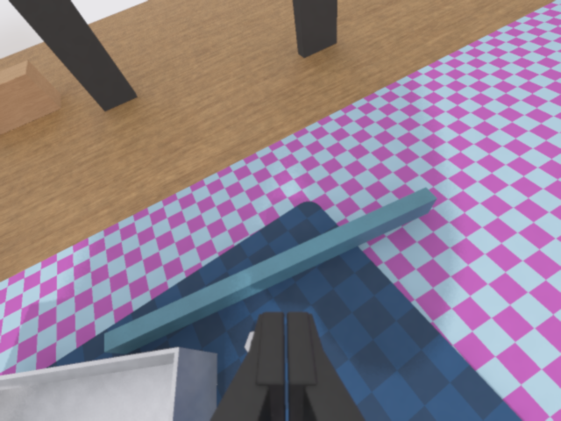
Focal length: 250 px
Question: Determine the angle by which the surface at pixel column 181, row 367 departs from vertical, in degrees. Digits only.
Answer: 1

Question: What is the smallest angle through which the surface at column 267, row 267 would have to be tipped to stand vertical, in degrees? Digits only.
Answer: 90

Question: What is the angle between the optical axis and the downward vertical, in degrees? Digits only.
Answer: 34

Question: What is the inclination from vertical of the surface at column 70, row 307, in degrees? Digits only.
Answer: 90

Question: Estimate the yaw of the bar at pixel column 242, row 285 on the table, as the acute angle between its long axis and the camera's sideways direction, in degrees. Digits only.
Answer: 22

